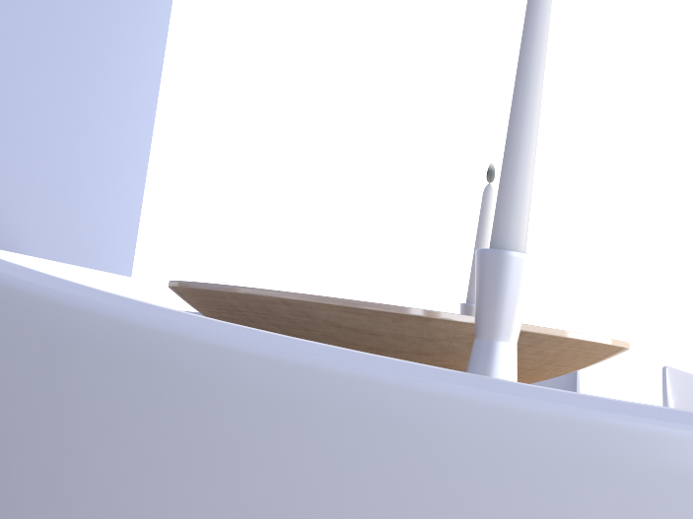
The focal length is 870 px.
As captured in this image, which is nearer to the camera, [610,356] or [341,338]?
[341,338]

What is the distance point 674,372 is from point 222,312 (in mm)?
1098

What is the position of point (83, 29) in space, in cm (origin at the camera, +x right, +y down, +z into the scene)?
(-88, -77, 295)

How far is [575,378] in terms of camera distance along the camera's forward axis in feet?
5.30

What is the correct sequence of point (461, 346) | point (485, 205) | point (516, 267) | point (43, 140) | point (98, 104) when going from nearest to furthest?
point (516, 267) → point (461, 346) → point (485, 205) → point (43, 140) → point (98, 104)

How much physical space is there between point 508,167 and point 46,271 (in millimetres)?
1524

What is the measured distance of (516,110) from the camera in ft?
1.90

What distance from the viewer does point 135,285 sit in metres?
2.43

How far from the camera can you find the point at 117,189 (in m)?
3.40

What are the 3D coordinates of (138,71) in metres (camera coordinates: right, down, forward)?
(-0.81, -0.74, 3.47)

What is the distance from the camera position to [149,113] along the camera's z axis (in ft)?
11.9

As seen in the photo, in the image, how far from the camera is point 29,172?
2705 millimetres

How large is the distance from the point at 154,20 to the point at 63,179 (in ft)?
3.13

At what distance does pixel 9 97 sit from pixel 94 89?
569 mm

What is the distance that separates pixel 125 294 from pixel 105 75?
1.14 meters

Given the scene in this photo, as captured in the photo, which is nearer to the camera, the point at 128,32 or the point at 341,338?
the point at 341,338

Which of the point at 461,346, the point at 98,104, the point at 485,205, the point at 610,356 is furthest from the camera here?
the point at 98,104

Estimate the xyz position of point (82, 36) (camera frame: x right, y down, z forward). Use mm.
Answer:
(-880, -742, 2954)

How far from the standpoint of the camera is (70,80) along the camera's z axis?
2906mm

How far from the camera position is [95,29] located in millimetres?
3043

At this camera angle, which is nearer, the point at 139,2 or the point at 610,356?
the point at 610,356

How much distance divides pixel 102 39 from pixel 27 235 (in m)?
0.80

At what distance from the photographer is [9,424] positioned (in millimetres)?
186
